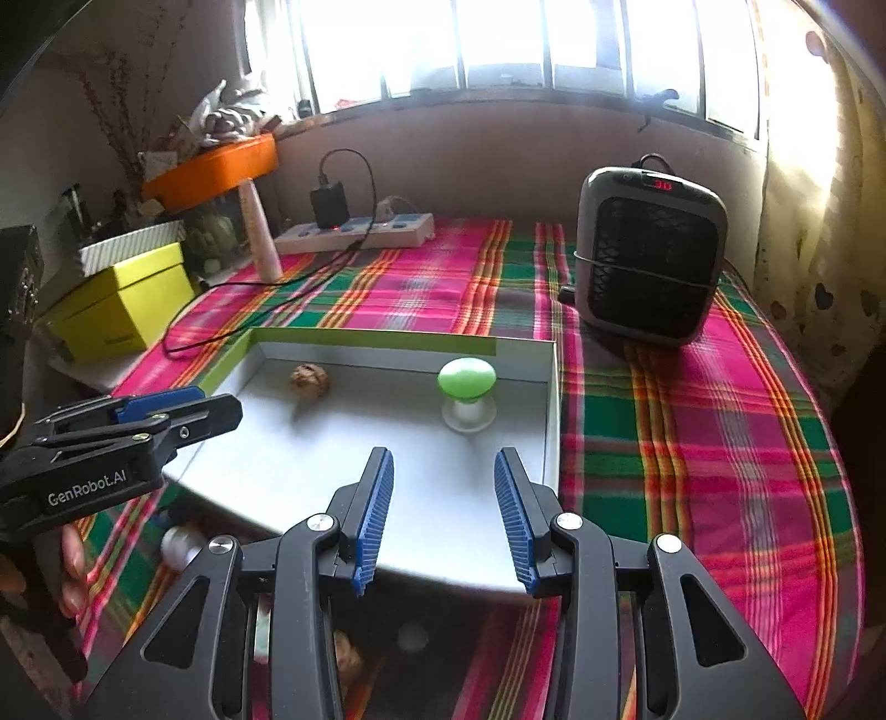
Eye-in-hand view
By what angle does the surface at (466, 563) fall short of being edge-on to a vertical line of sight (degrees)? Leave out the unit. 89
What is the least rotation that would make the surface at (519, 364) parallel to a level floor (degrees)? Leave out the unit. 89
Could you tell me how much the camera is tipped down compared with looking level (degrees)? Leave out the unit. 41
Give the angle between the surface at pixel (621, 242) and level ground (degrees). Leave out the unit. 83
